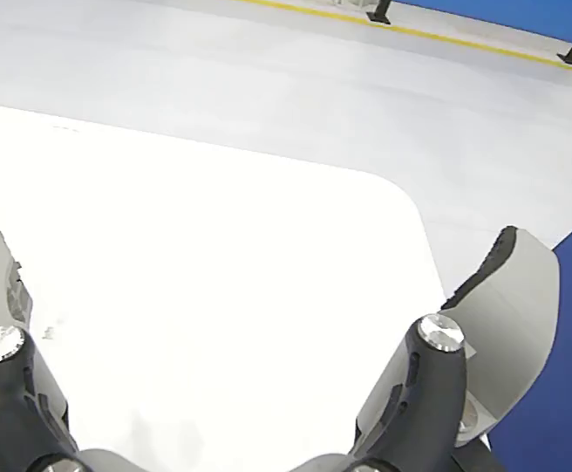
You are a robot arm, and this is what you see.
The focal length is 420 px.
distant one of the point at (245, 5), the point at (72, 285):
the point at (245, 5)
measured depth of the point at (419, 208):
152 cm
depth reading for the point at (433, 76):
229 cm
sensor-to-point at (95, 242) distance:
35 cm
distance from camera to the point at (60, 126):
44 cm
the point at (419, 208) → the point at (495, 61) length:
161 cm
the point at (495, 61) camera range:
258 cm
